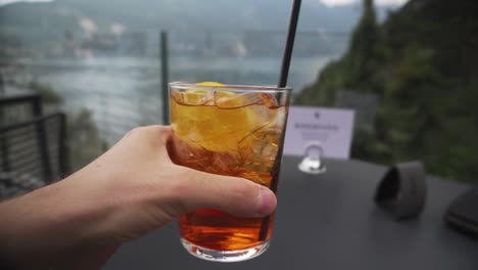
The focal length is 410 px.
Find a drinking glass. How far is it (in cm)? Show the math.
Position in the image: (229, 151)
Edges: (227, 260), (229, 86)
Size in the image = sqrt((229 - 227)^2 + (260 - 86)^2) = 174 px
True size ≈ 12.9 cm
Distance from the camera = focal length * true size / size in the image = 410 * 12.9 / 174 = 30.4 cm
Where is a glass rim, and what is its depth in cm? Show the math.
Position in the image: (230, 87)
Edges: (168, 84), (291, 89)
Size in the image = sqrt((291 - 168)^2 + (89 - 84)^2) = 123 px
True size ≈ 8.9 cm
Distance from the camera = focal length * true size / size in the image = 410 * 8.9 / 123 = 29.7 cm
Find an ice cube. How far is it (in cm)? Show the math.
Position in the image: (235, 99)
Edges: (214, 99), (260, 98)
Size in the image = sqrt((260 - 214)^2 + (99 - 98)^2) = 46 px
True size ≈ 3.3 cm
Distance from the camera = focal length * true size / size in the image = 410 * 3.3 / 46 = 29.4 cm
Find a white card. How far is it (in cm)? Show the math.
Position in the image: (320, 131)
Edges: (286, 130), (351, 131)
Size in the image = sqrt((351 - 286)^2 + (131 - 130)^2) = 65 px
True size ≈ 9.1 cm
Distance from the camera = focal length * true size / size in the image = 410 * 9.1 / 65 = 57.4 cm
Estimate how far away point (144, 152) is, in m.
0.30
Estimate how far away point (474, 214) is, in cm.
39.0
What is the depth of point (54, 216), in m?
0.28
